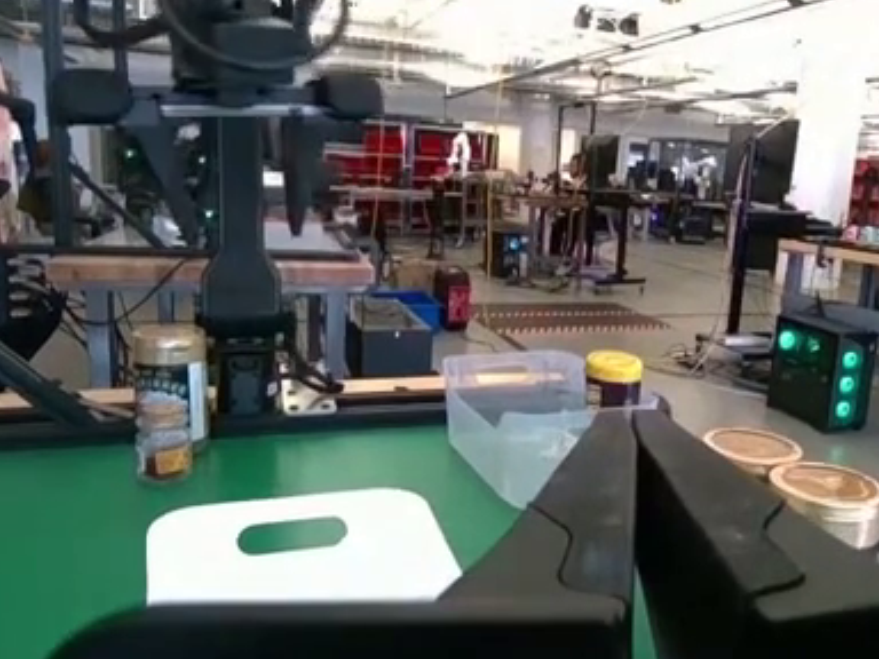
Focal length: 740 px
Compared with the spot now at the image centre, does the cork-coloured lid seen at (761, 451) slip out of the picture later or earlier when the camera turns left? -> Earlier
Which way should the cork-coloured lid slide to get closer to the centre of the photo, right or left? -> Left
